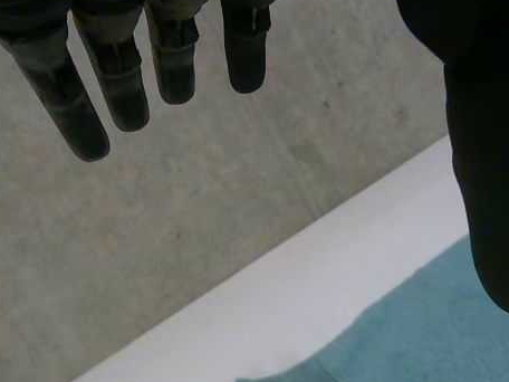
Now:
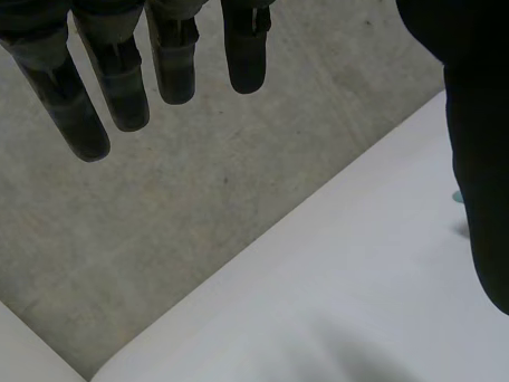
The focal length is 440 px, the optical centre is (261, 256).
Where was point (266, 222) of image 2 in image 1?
[214, 279]
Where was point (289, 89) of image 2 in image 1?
[248, 156]
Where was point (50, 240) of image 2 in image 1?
out of view
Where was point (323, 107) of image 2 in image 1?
[278, 175]
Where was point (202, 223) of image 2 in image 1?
[151, 275]
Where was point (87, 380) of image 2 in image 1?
out of view
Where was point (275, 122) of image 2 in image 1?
[231, 184]
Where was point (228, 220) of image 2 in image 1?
[176, 273]
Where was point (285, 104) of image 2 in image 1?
[242, 169]
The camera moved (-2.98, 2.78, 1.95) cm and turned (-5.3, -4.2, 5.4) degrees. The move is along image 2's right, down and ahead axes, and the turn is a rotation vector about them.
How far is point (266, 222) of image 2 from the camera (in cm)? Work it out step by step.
Same point in image 1: (214, 279)
Lens distortion: small
Without the rotation = (214, 279) rotated by (5.3, 4.2, -5.4) degrees = (247, 241)
Disparity in x = 247 − 266 = -19 px
Pixels from centre = 247 − 261 = -14 px
Depth = (focal length × move right − pixels from centre × move ahead) ÷ disparity = (440 × (-2.98) − (-14) × 1.95) ÷ (-19) = (-1311.2 − (-27.3)) ÷ (-19) = -1283.9 ÷ (-19) = 67.6 cm
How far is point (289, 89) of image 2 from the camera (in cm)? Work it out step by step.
Same point in image 1: (248, 156)
Lens distortion: small
Without the rotation = (248, 156) rotated by (5.3, 4.2, -5.4) degrees = (269, 112)
Disparity in y = 112 − 89 = 23 px
Pixels from centre = 112 − 256 = -144 px
Depth = (focal length × move down − pixels from centre × move ahead) ÷ disparity = (440 × 2.78 − (-144) × 1.95) ÷ 23 = (1223.2 − (-280.8)) ÷ 23 = 1504 ÷ 23 = 65.4 cm
